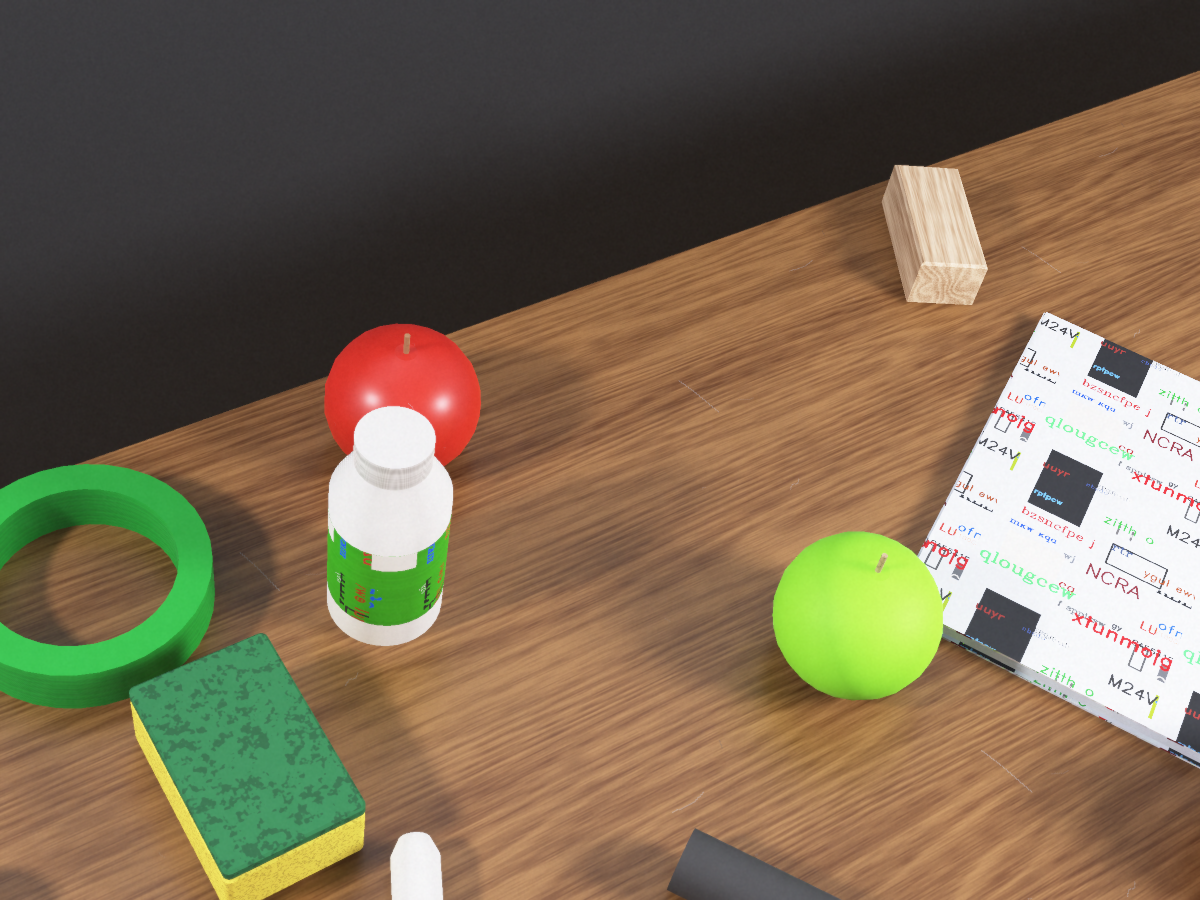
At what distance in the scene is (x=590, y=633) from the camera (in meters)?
0.69

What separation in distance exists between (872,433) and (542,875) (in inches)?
11.08

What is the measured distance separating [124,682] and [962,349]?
440 mm

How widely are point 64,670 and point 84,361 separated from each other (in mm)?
486

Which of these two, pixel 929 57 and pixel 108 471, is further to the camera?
pixel 929 57

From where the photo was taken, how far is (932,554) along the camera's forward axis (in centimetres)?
73.5

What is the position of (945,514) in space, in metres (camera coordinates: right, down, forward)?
(0.157, 0.029, 0.751)

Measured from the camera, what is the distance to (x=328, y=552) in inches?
25.84

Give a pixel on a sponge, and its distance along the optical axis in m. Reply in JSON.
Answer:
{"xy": [248, 770], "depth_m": 0.595}

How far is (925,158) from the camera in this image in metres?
1.46

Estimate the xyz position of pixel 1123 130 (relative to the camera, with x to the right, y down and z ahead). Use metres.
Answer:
(0.308, -0.188, 0.971)

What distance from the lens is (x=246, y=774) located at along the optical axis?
59.4 cm

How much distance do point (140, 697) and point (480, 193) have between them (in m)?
0.62

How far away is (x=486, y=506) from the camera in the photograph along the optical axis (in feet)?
2.39

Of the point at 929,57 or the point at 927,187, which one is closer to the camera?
the point at 927,187

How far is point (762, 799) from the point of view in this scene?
0.66m

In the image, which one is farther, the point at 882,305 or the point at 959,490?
the point at 882,305

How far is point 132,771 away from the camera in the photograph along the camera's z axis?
2.055ft
